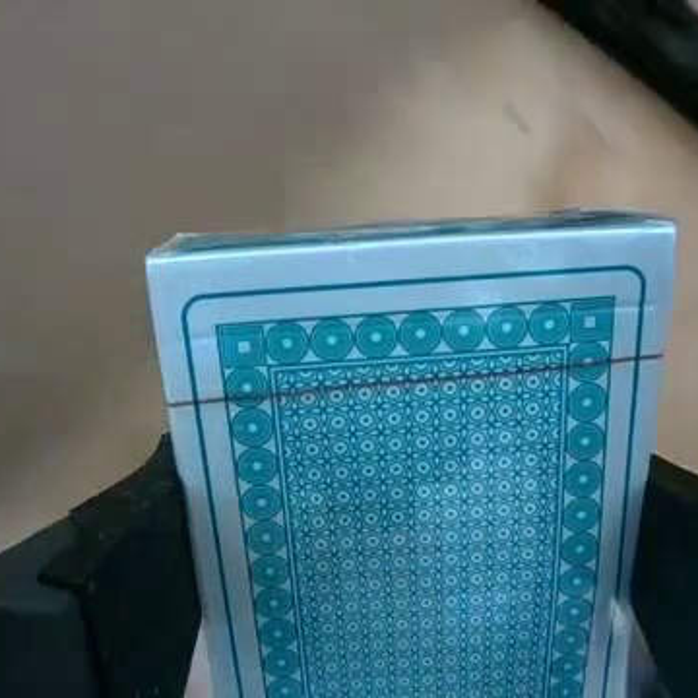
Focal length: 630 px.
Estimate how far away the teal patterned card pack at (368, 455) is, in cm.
8.7
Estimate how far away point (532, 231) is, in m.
0.078
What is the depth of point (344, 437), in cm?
8.4
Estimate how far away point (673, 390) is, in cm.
37.9
